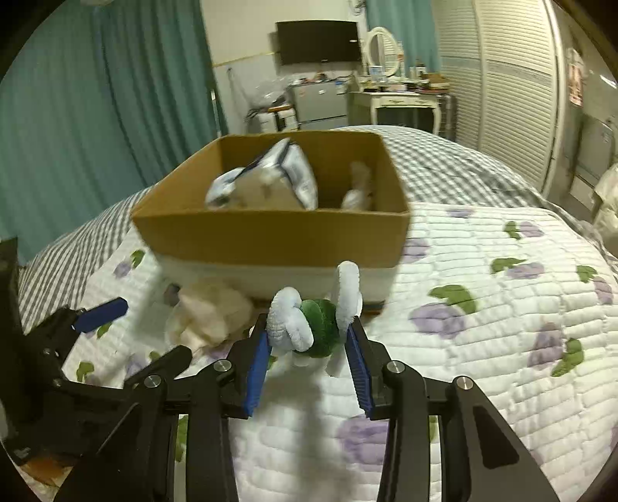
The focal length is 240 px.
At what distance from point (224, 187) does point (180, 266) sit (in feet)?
0.294

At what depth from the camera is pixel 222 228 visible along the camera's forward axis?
146 mm

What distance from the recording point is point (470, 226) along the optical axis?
26.1cm

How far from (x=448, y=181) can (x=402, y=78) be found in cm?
209.2

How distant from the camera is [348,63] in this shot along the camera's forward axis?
5.149ft

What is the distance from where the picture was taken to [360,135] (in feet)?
0.843

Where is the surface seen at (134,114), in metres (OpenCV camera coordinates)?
(-1.479, -1.225, 1.320)

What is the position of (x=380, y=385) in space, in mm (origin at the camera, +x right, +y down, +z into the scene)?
(23, 41, 68)

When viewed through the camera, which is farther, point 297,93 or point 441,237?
point 297,93

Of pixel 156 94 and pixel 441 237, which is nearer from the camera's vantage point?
pixel 441 237

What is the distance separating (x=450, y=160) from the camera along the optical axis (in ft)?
1.175

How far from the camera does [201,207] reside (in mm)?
258

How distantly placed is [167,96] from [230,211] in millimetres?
2157

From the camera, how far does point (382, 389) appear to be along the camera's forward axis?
0.217 ft

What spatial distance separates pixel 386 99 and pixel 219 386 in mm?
2053

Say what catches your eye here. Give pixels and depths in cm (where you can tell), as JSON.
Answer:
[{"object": "cardboard box", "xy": [270, 235], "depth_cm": 14.6}, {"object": "white-and-green plush toy", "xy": [313, 324]}]

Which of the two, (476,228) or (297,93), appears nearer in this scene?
(476,228)

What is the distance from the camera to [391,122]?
1.875 metres
